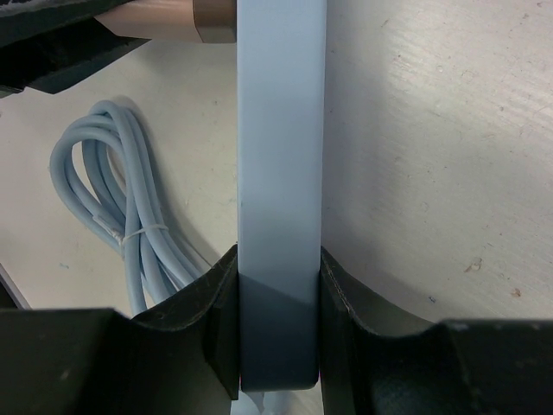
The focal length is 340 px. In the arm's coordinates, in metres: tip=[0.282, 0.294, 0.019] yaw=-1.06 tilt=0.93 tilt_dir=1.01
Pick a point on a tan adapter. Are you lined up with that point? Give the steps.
Tan adapter: at (191, 21)
Going straight down, the gripper lands at: (292, 249)
Offset right in the picture ≈ -0.007 m
Offset up in the picture ≈ 0.084 m
Picture right, in the arm's axes = (cos(yaw), sin(yaw)) = (cos(-1.06), sin(-1.06)) = (0.489, -0.872)
Picture up, in the arm's axes = (-sin(yaw), cos(yaw)) = (0.872, 0.489)
Move = offset right · picture right + offset up · picture up = -0.007 · (0.489, -0.872) + 0.084 · (0.872, 0.489) = (0.070, 0.047) m
New position = tip + move = (0.282, 0.294) + (0.070, 0.047) = (0.352, 0.341) m
Length of the move = √(0.070² + 0.047²) = 0.084 m
Lined up (within 0.02 m)? 0.084 ≥ 0.02, so no
